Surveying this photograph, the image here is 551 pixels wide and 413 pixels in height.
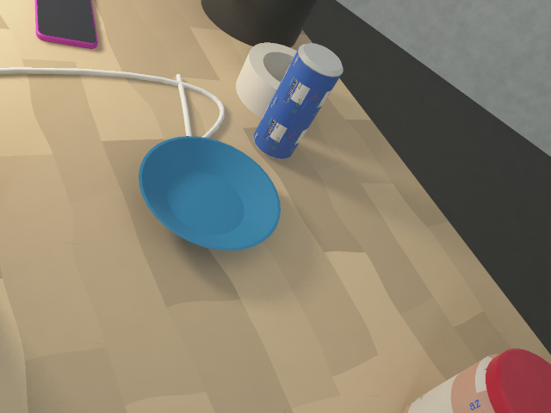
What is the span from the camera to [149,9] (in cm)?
70.4

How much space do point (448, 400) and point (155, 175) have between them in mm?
326

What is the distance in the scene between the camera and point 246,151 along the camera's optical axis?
1.958ft

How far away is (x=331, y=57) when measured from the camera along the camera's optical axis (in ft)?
1.772

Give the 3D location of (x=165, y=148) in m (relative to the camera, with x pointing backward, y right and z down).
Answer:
(-0.513, -0.112, -0.059)

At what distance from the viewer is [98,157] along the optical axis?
0.497 m

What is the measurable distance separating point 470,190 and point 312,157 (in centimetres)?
203.7

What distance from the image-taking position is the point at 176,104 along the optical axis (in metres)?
0.598

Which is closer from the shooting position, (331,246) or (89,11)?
(331,246)

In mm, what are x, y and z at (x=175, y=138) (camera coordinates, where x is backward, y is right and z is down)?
(-523, -105, -70)

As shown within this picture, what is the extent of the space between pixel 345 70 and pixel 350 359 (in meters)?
2.444

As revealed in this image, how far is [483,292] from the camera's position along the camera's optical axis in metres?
0.611

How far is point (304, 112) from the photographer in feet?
1.815

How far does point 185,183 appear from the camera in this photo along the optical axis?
1.697 ft

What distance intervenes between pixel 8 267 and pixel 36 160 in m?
0.118

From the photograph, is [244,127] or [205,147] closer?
[205,147]

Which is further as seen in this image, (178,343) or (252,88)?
(252,88)
